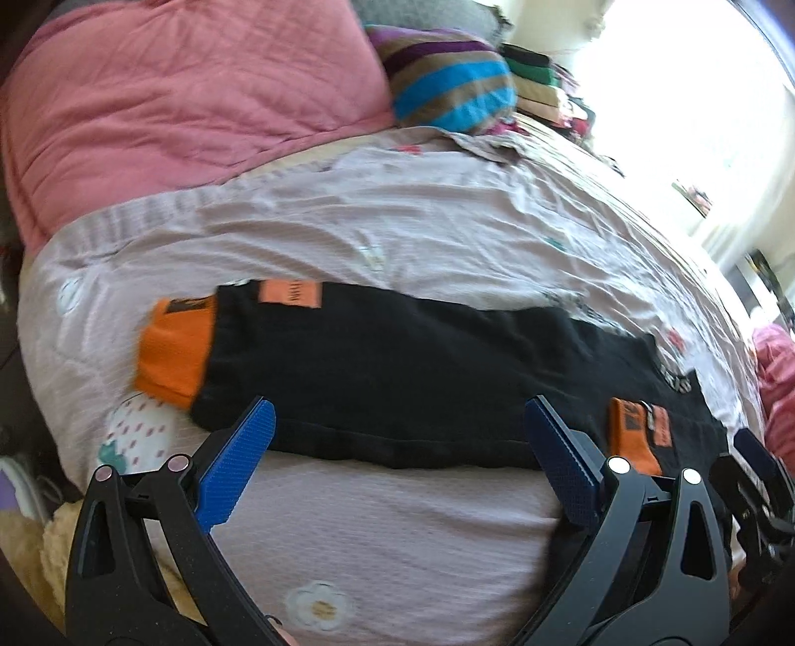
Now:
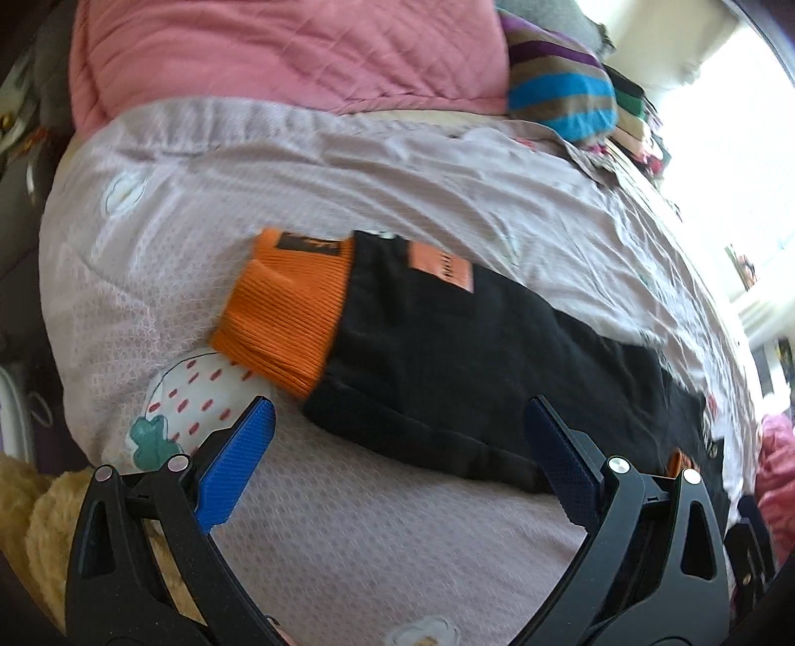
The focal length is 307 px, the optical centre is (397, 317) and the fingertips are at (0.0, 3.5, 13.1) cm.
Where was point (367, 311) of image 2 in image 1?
[228, 343]
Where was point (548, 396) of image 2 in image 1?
[406, 380]
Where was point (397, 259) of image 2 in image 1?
[249, 299]
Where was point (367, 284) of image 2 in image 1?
[227, 324]
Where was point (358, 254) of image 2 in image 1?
[219, 303]
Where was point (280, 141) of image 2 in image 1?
[169, 226]
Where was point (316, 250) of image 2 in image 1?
[191, 308]
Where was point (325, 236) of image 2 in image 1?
[202, 295]
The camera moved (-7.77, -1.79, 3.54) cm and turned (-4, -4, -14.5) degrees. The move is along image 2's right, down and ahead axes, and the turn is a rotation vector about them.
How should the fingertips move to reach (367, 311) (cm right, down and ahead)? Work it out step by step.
In image 1: (228, 343)
Lens distortion: too large to triangulate
Depth by eye ≈ 13.9 cm
Right of the camera = (x - centre x) * depth / focal length = (367 - 397) * 13.9 / 307 = -1.4 cm
Down from the camera = (y - centre y) * depth / focal length = (311 - 317) * 13.9 / 307 = -0.3 cm
From the fingertips = (right, down, depth) - fingertips = (-1.4, -0.3, 13.9) - (0.0, 3.5, 13.1) = (-1.4, -3.8, 0.8) cm
Is that point where the fingertips would close? no
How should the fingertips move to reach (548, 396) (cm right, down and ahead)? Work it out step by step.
In image 1: (406, 380)
Lens distortion: too large to triangulate
Depth by eye ≈ 16.0 cm
Right of the camera ≈ 8.9 cm
Down from the camera ≈ 4.6 cm
From the fingertips = (right, down, depth) - fingertips = (8.9, 4.6, 16.0) - (0.0, 3.5, 13.1) = (8.9, 1.1, 2.9) cm
Is that point where the fingertips would close? no
